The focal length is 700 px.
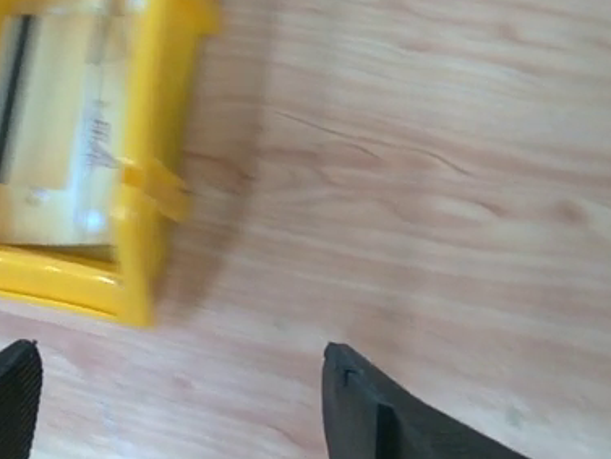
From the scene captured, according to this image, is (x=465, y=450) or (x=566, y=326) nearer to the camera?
(x=465, y=450)

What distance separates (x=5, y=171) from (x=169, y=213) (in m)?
0.091

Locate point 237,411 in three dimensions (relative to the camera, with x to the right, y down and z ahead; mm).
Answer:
(-31, 82, 310)

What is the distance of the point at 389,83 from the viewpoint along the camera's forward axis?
0.324 meters

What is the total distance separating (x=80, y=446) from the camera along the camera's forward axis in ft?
1.035

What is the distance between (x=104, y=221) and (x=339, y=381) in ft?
0.667

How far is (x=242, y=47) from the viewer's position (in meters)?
0.334

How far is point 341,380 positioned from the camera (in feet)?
0.430

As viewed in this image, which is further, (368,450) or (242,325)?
(242,325)

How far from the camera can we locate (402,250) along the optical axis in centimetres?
31.2

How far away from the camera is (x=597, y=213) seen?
0.305 m

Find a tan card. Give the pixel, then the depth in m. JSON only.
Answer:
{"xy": [57, 128], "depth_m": 0.318}

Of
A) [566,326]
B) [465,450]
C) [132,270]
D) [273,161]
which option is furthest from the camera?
[273,161]

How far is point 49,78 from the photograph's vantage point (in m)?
0.325

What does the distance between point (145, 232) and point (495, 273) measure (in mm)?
148

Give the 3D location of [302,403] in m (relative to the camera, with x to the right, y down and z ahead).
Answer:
(-0.002, 0.077, 0.307)

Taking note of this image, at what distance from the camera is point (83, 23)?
1.080 ft

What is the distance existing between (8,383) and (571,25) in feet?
0.928
